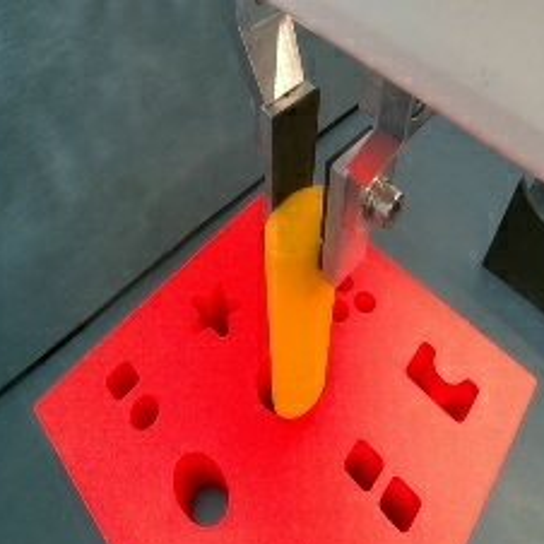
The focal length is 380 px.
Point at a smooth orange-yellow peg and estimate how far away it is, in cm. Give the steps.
Pixel: (302, 299)
Opposite edges: (267, 305), (330, 301)
Span in pixels = √((330 − 267)² + (305 − 301)²) = 63 px
Real span ≈ 2.7 cm
Distance = focal length × real span ÷ span in pixels = 380 × 2.7 ÷ 63 = 16.3 cm
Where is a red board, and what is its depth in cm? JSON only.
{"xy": [369, 501], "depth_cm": 20.8}
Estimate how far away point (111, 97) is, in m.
0.323
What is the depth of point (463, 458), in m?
0.219
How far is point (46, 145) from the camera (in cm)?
30.1
